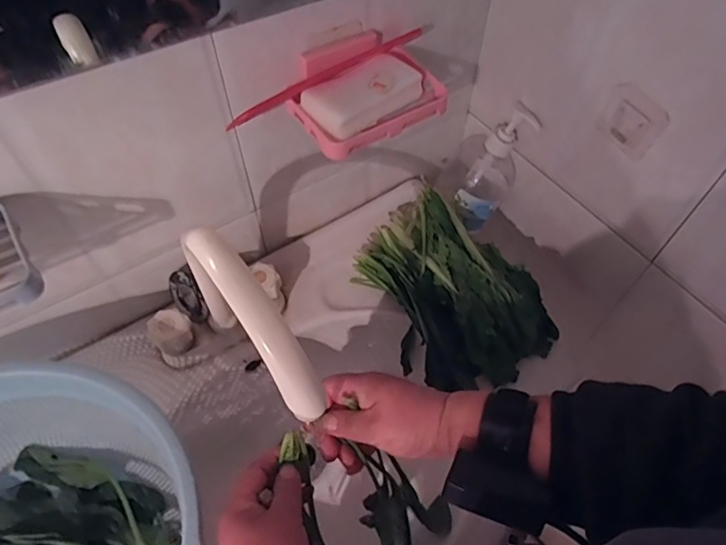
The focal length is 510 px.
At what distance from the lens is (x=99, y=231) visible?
0.464 meters

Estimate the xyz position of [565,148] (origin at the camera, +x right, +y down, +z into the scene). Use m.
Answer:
(0.220, -0.135, 0.544)

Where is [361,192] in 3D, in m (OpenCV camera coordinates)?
(-0.001, -0.100, 0.645)

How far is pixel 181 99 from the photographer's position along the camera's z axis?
1.376 ft

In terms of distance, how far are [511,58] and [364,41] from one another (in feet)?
0.577

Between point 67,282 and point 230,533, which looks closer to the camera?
point 230,533

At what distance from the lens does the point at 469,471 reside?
35.2 cm

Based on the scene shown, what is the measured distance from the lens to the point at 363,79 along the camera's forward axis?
0.448 metres

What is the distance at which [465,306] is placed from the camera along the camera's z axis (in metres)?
0.550

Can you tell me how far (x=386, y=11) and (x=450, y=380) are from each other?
1.232 feet

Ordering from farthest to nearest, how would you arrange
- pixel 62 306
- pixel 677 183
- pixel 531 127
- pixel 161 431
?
pixel 531 127, pixel 62 306, pixel 677 183, pixel 161 431

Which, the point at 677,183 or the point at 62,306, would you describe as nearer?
the point at 677,183

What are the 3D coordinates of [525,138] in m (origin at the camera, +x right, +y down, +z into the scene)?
(0.189, -0.155, 0.585)

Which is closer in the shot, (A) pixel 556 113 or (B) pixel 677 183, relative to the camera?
(B) pixel 677 183

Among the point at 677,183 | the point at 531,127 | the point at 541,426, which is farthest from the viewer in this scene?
the point at 531,127

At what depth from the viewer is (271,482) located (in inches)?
15.58

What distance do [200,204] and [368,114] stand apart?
19.3 cm

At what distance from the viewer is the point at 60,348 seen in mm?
536

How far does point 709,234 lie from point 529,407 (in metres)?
0.245

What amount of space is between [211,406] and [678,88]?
0.547 m

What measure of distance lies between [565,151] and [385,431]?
36.0cm

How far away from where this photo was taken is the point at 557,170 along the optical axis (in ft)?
1.869

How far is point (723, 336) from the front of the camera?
489 mm
